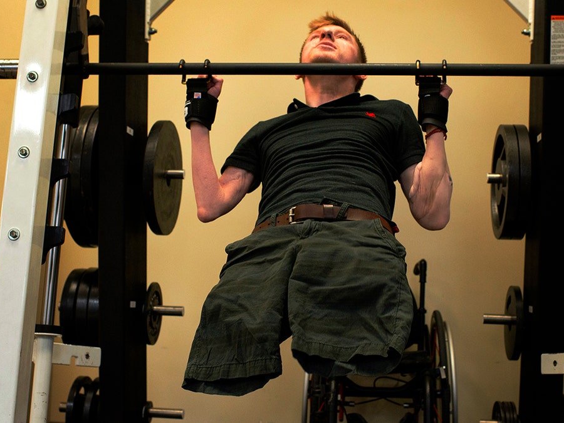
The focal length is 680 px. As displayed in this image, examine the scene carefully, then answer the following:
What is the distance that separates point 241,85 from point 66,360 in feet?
7.54

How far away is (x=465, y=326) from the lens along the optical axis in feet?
11.5

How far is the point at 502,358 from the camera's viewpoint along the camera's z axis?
3467 millimetres

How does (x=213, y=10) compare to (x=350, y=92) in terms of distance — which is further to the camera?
(x=213, y=10)

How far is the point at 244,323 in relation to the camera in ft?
5.21

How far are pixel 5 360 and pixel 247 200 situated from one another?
7.48 ft

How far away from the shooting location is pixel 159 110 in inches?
149

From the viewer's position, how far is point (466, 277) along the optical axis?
352 cm

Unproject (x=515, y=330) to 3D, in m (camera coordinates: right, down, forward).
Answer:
(0.85, 0.43, 2.44)

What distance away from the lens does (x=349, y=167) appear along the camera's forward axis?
197 cm

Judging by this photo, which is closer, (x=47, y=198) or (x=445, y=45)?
(x=47, y=198)

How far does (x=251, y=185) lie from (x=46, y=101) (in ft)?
2.70

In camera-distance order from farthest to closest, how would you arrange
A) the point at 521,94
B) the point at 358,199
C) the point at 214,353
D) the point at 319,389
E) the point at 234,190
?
the point at 521,94, the point at 319,389, the point at 234,190, the point at 358,199, the point at 214,353

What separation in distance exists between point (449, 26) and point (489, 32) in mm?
215

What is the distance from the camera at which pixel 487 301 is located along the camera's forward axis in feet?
11.5

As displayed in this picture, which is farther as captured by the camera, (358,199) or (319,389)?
(319,389)

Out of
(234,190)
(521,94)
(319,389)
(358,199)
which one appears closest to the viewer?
(358,199)

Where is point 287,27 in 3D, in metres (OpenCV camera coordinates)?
(0.03, -1.02, 3.74)

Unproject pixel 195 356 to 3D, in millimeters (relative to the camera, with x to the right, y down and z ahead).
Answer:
(-205, 345, 1623)

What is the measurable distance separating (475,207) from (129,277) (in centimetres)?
194

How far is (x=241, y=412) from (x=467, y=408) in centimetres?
117

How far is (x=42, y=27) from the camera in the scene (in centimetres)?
170

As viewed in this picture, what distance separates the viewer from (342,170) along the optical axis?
1954mm
